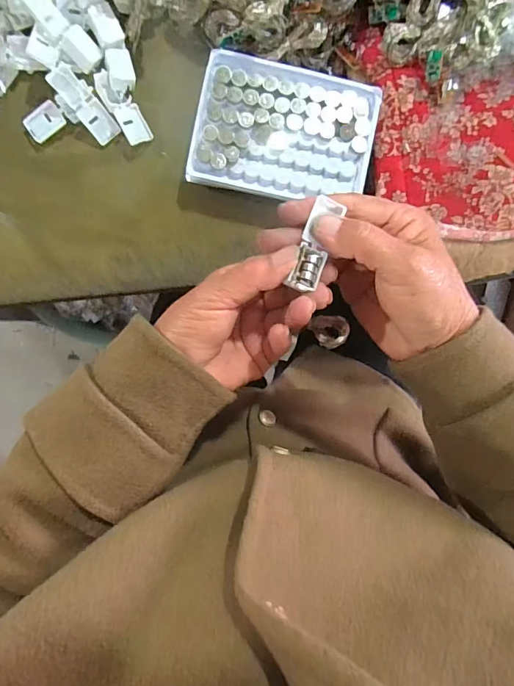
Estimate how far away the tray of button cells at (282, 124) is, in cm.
30.9
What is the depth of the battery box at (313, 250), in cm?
24.7
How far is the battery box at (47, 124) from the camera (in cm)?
31.0
